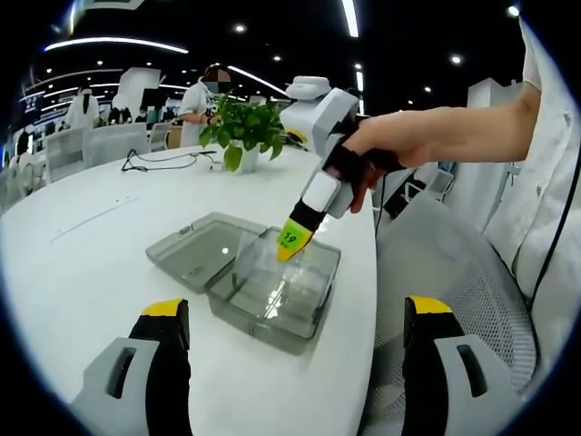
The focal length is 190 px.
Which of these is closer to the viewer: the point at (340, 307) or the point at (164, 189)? the point at (340, 307)
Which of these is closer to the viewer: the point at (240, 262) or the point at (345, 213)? the point at (240, 262)
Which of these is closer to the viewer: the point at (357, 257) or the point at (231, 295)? the point at (231, 295)
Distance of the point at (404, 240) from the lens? 331 mm
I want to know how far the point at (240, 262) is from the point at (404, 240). 303 mm
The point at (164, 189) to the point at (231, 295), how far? 414 mm
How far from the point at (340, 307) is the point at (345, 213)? 343 mm
